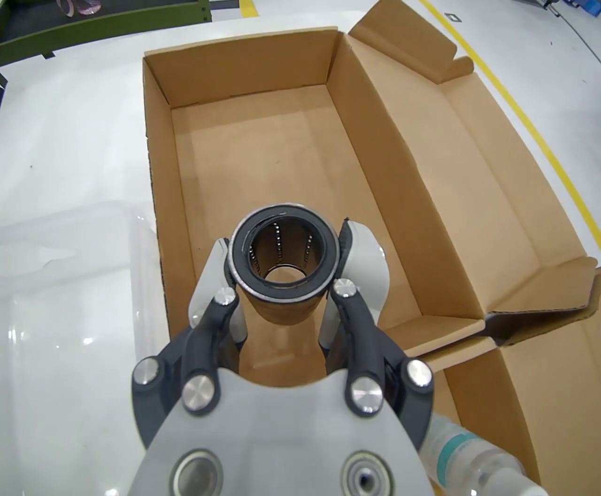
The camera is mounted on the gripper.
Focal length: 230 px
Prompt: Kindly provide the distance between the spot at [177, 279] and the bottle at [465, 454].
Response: ~21.4 cm

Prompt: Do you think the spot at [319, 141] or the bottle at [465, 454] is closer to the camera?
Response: the bottle at [465, 454]

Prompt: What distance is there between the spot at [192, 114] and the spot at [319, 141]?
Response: ~15.7 cm

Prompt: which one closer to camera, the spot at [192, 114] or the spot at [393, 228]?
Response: the spot at [393, 228]

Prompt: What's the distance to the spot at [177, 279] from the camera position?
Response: ~17.1 cm

